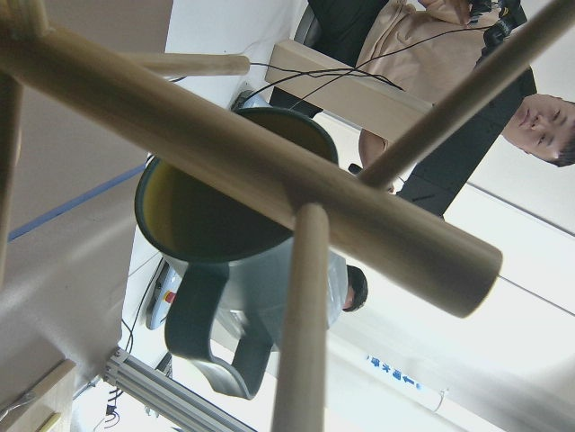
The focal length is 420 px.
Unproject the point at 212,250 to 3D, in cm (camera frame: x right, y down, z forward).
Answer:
(-3.0, 1.3, 16.8)

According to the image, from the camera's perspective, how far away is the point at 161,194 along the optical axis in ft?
0.575

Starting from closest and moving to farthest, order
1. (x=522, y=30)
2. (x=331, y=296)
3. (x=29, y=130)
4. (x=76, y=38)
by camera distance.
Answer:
(x=522, y=30)
(x=76, y=38)
(x=331, y=296)
(x=29, y=130)

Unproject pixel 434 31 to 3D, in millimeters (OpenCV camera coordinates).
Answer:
(451, -577, 1286)

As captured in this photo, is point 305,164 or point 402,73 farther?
point 402,73

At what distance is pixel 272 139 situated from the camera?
130 mm

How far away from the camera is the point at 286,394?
8.0 centimetres

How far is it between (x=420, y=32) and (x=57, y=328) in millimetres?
1272

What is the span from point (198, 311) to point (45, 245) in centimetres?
33.9

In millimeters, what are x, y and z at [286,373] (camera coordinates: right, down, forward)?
(0, 31, 83)

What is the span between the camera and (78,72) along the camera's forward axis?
135 millimetres

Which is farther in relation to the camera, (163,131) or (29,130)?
(29,130)

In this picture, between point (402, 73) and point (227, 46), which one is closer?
point (227, 46)

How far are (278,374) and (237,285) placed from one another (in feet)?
0.230

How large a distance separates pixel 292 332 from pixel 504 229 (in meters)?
2.573

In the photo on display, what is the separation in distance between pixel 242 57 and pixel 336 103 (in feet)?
2.758

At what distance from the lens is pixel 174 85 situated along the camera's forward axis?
138 millimetres

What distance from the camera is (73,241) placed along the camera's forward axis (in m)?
0.445

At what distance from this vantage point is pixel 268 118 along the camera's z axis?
17.8 centimetres

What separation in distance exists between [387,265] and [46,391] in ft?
1.827

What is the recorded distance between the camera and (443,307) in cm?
12.2

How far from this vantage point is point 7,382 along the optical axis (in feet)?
1.510

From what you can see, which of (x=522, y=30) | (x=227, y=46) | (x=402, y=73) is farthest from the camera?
(x=402, y=73)
